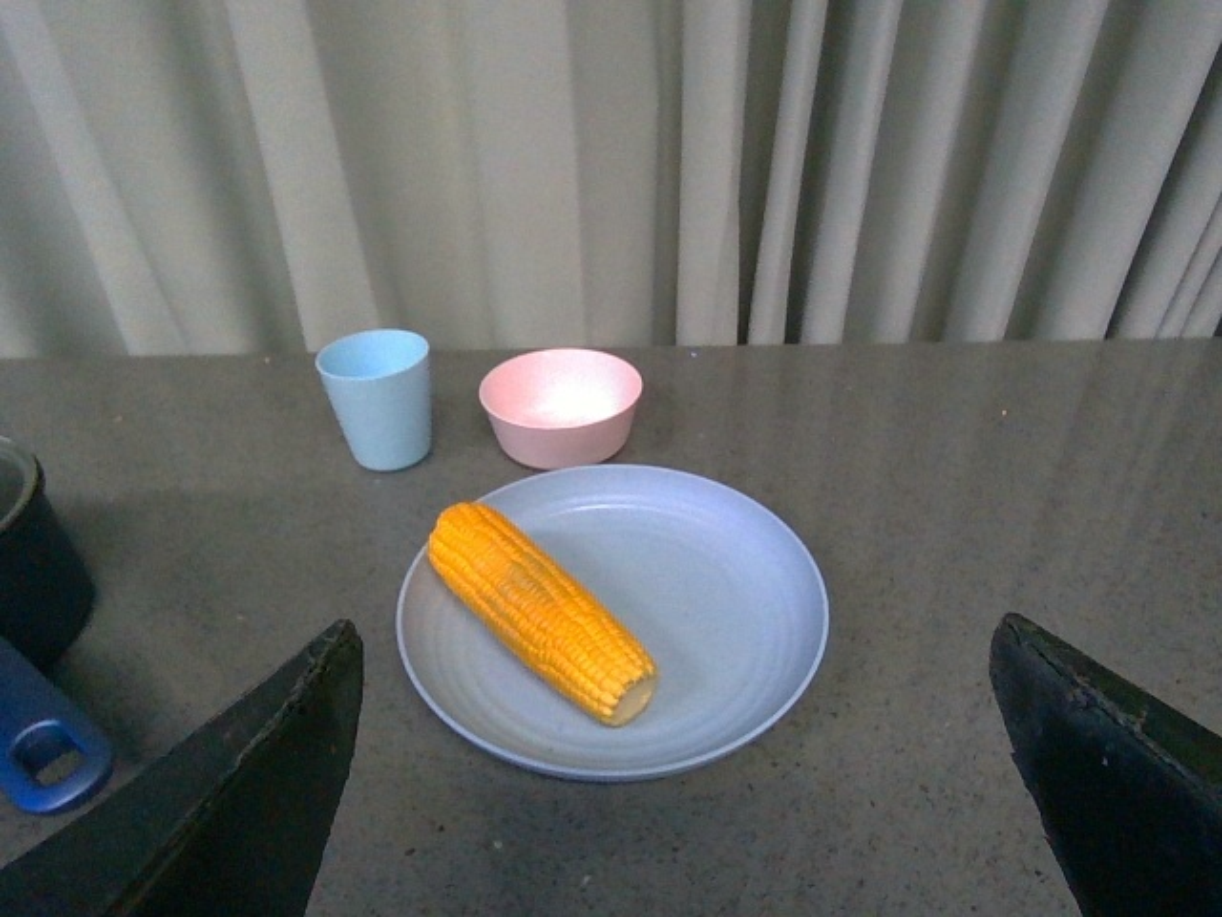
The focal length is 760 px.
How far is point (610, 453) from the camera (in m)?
0.559
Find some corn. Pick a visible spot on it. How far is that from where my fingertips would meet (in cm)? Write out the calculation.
Where the fingertips would meet: at (671, 638), depth ≈ 10.0 cm
Corn: at (545, 616), depth ≈ 36.9 cm
Ahead = object depth - fingertip depth = 36.9 - 10.0 = 26.9 cm
Right of the fingertips ≈ -4.0 cm
Down from the fingertips ≈ 4.9 cm
Straight-line distance = √(ahead² + right² + down²) = √(26.9² + (-4.0)² + 4.9²) = 27.6 cm
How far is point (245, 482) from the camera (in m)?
0.550
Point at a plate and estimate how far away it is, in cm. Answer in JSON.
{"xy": [694, 564], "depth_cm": 45.7}
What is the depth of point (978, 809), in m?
0.330
